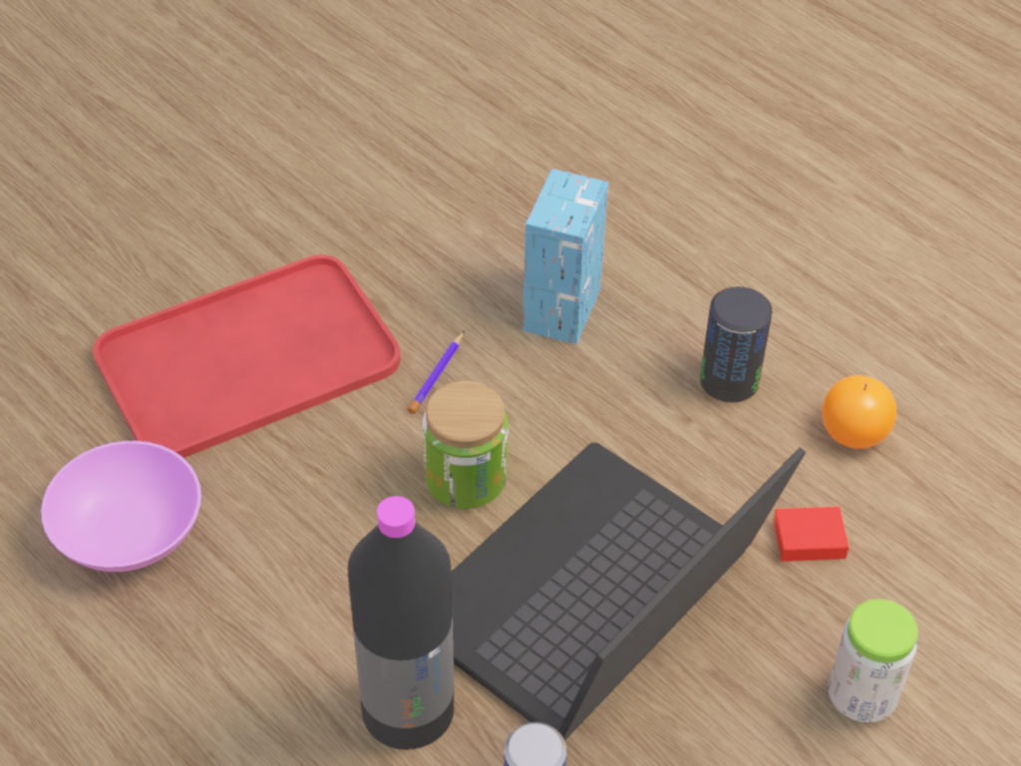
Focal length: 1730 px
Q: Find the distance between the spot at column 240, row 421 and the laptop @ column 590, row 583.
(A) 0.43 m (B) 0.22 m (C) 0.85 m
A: (A)
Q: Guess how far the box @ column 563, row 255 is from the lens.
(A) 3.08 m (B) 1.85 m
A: (B)
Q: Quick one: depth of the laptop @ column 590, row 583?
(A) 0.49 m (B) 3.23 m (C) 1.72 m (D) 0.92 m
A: (C)
